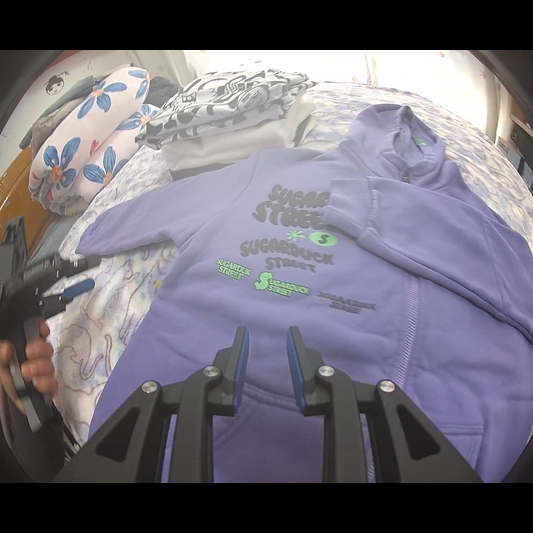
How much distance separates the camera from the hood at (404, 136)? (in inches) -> Around 9.9 inches
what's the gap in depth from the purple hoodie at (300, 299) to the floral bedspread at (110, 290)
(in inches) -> Around 2.7 inches
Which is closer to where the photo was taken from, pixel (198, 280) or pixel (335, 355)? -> Pixel (335, 355)
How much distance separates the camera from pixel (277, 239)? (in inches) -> Around 8.0 inches
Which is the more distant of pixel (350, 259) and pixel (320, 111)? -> Pixel (320, 111)
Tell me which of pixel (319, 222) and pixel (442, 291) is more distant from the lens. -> Pixel (319, 222)
